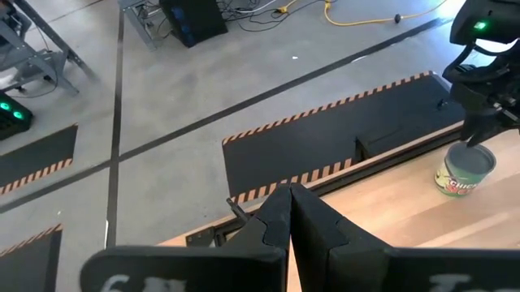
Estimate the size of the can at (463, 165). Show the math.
Actual size ≈ 10.0 cm
Edge pixels: (439, 189), (484, 146)
Size in the image = √((484 - 439)² + (189 - 146)²) = 62 px
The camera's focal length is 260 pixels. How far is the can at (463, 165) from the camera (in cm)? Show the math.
Depth = focal length × actual size / size in the image = 260 × 10.0 / 62 = 41.9 cm
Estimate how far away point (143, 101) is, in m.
2.338
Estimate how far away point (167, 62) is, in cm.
261.5
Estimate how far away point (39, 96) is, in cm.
285.3
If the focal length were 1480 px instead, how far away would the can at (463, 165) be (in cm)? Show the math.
Depth = focal length × actual size / size in the image = 1480 × 10.0 / 62 = 238.7 cm
